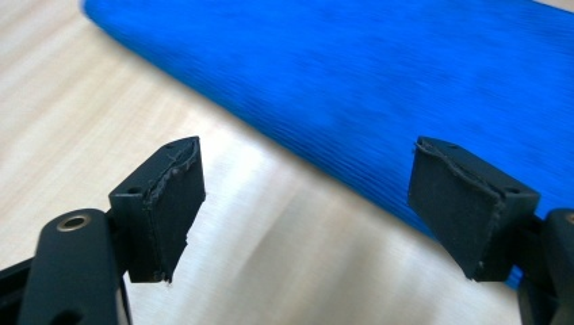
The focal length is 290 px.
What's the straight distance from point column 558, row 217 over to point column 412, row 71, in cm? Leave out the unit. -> 10.3
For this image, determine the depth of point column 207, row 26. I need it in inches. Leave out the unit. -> 7.2
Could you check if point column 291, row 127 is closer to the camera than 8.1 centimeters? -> No
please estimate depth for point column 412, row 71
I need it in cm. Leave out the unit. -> 14.7
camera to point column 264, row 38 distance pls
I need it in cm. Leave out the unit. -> 17.5
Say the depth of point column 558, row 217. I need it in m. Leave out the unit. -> 0.062
